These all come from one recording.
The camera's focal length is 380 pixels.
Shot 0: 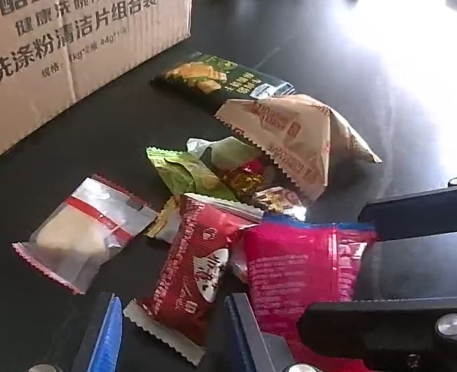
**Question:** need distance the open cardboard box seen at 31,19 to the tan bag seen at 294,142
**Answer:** about 154 millimetres

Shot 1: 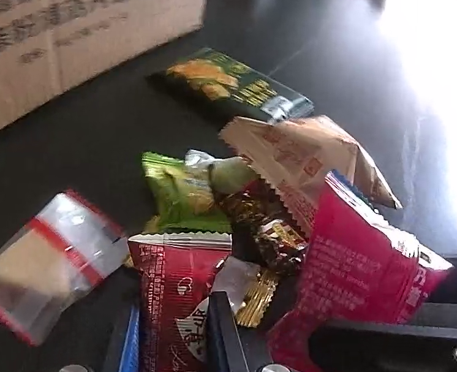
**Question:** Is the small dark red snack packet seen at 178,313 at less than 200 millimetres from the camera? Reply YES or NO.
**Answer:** YES

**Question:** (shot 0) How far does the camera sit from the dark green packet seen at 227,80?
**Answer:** about 247 millimetres

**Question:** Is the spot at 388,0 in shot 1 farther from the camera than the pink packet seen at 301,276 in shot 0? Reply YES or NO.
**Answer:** YES

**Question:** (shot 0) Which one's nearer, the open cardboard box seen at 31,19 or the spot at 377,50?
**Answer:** the open cardboard box seen at 31,19

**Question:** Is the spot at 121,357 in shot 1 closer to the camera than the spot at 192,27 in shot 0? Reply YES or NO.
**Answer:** YES

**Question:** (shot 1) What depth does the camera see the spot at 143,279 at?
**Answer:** about 111 millimetres

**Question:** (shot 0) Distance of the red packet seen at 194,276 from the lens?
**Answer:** about 136 millimetres

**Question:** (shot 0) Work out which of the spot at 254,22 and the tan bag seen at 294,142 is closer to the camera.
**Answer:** the tan bag seen at 294,142

